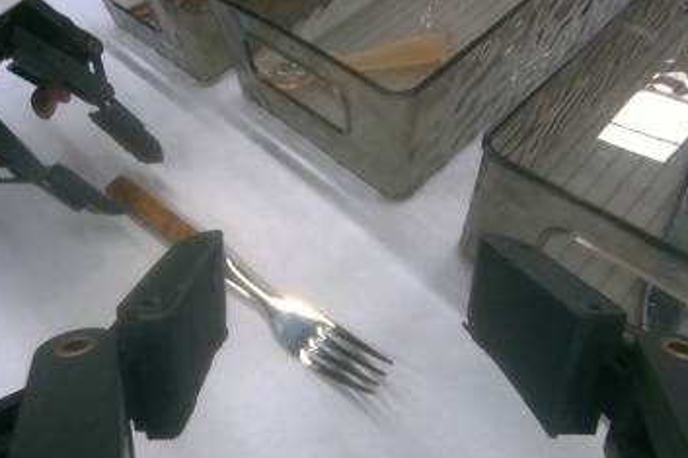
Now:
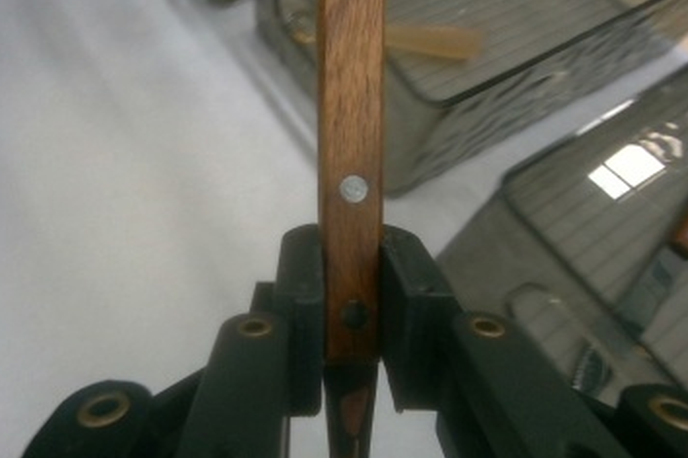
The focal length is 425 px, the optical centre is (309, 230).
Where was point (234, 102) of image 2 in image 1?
[238, 157]
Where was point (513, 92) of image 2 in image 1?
[480, 67]
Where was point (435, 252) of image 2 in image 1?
[458, 238]
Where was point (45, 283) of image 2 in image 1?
hidden
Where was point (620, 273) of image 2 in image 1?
[657, 208]
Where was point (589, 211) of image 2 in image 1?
[603, 159]
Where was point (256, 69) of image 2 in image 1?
[251, 125]
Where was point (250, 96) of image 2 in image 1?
[251, 149]
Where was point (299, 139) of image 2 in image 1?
[303, 172]
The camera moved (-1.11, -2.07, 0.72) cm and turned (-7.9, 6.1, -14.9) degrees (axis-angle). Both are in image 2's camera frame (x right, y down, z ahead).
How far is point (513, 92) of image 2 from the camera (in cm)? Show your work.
Match in image 1: (480, 67)
Lens distortion: small
With the camera's turn undone = (480, 67) rotated by (7.9, -6.1, 14.9) degrees = (481, 51)
Parallax in y = 51 - 92 = -41 px
Pixels from centre = 51 - 230 = -179 px
Depth = (focal length · move down - pixels from centre · move ahead) / parallax = (425 · (-2.07) - (-179) · 0.72) / (-41) = (-879.75 - (-128.88)) / (-41) = -750.87 / (-41) = 18.3 cm
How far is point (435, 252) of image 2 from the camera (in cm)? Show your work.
Match in image 1: (458, 238)
Lens distortion: small
With the camera's turn undone = (458, 238) rotated by (7.9, -6.1, 14.9) degrees = (410, 212)
Parallax in y = 212 - 252 = -40 px
Pixels from centre = 212 - 230 = -18 px
Depth = (focal length · move down - pixels from centre · move ahead) / parallax = (425 · (-2.07) - (-18) · 0.72) / (-40) = (-879.75 - (-12.96)) / (-40) = -866.79 / (-40) = 21.7 cm
